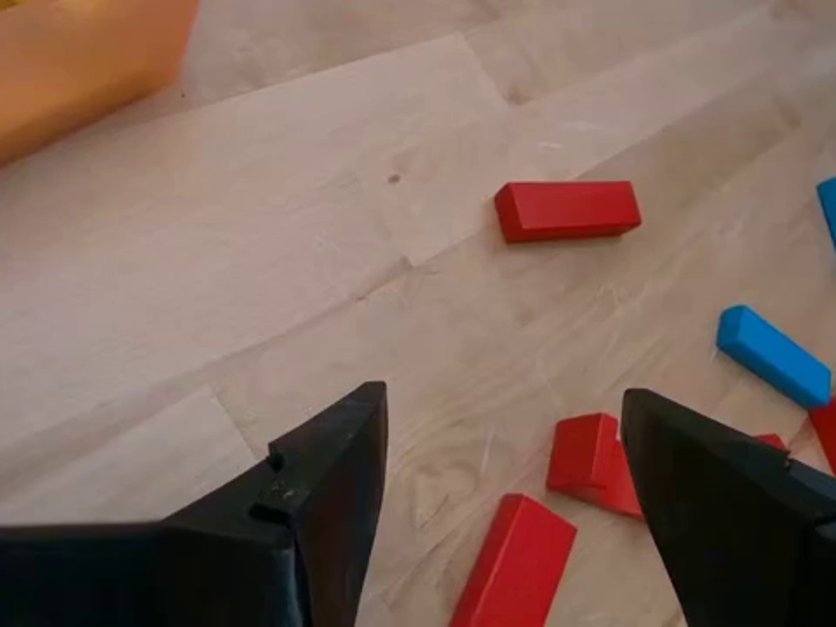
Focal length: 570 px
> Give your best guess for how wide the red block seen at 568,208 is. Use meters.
0.028 m
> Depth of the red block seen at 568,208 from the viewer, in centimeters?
26.8 cm
